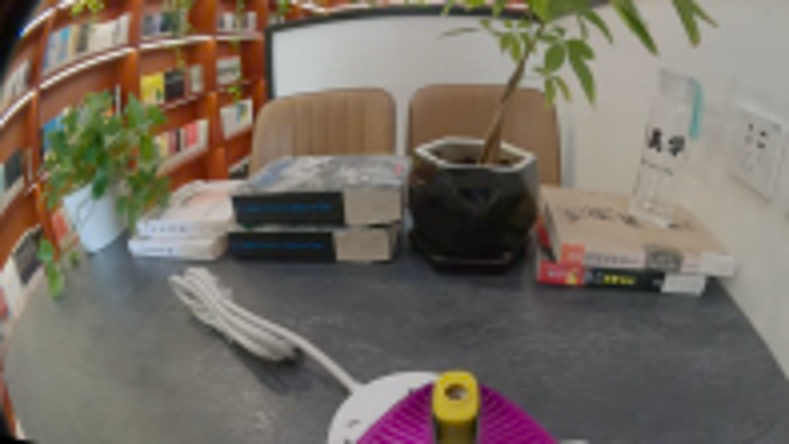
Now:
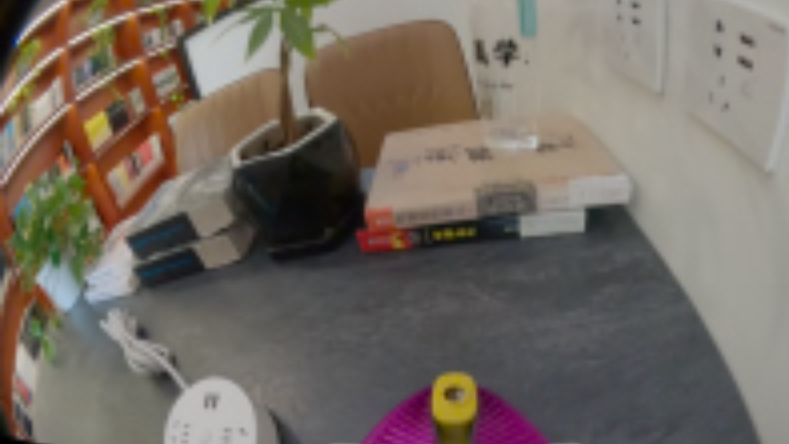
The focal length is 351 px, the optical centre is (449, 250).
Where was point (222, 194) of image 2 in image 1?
[398, 187]
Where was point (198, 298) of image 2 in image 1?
[330, 288]
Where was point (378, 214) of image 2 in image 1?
[572, 248]
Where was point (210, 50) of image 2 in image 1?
[296, 51]
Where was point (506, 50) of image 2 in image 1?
[677, 144]
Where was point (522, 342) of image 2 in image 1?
[683, 364]
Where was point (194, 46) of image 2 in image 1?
[280, 41]
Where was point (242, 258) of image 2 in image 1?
[390, 259]
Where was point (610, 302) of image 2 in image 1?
[727, 343]
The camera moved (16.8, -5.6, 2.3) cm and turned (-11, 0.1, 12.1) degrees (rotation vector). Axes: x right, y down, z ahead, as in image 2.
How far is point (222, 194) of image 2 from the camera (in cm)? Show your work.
Same point in image 1: (398, 187)
Lens distortion: too large to triangulate
Estimated depth ~ 30.8 cm
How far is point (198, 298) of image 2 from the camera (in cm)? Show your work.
Same point in image 1: (330, 288)
Lens distortion: too large to triangulate
Estimated depth ~ 31.9 cm
